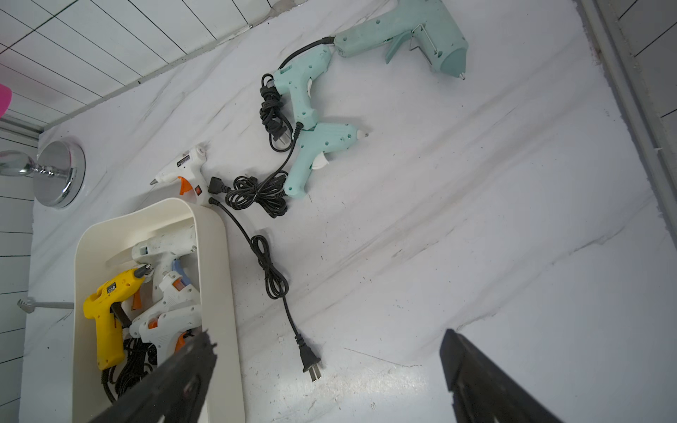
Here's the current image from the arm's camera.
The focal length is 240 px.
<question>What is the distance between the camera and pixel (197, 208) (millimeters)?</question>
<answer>around 352 mm</answer>
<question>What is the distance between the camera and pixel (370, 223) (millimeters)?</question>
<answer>around 335 mm</answer>
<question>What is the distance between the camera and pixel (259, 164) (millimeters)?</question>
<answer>around 403 mm</answer>
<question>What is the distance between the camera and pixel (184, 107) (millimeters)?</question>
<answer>around 474 mm</answer>
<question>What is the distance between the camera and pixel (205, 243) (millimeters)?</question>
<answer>around 335 mm</answer>
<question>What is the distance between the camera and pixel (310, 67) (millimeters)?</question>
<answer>around 361 mm</answer>
